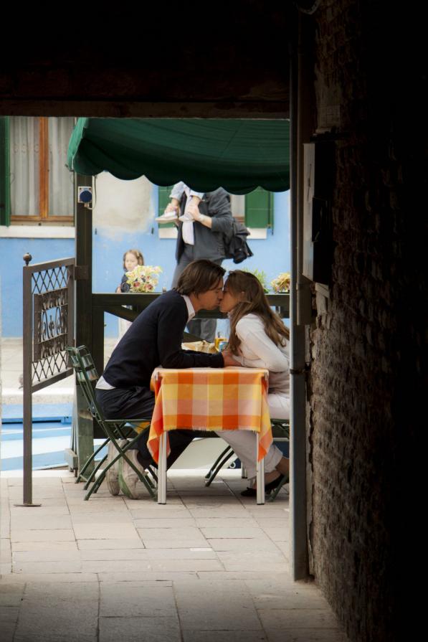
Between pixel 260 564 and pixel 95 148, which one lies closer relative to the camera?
pixel 260 564

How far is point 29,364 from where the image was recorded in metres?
13.8

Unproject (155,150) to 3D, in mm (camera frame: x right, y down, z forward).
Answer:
(-418, -1223, 15305)

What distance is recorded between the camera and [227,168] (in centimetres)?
1603

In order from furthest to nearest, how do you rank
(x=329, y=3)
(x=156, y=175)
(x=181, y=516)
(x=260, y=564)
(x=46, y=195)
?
(x=46, y=195), (x=156, y=175), (x=181, y=516), (x=260, y=564), (x=329, y=3)

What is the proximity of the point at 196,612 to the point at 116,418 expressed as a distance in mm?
5080

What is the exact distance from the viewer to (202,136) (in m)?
15.2

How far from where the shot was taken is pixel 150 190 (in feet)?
101

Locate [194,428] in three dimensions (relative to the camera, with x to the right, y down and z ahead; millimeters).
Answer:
(-120, 667, 13195)

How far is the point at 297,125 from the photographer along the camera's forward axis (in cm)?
976

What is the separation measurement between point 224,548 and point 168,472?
13.9ft

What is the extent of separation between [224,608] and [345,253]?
5.51ft

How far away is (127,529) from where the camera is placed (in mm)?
12172

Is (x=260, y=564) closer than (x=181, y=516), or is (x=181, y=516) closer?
(x=260, y=564)

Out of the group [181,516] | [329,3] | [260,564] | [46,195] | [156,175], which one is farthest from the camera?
[46,195]

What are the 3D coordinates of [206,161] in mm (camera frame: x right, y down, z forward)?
(-53, -1178, 15742)

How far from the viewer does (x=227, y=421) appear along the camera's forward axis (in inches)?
522

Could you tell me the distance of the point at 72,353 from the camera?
14.2 meters

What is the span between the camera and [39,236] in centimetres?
3116

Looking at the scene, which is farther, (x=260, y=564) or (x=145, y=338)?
(x=145, y=338)

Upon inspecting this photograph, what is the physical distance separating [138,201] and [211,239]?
1013 cm

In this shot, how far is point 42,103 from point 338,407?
2317mm

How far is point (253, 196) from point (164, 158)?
1507cm
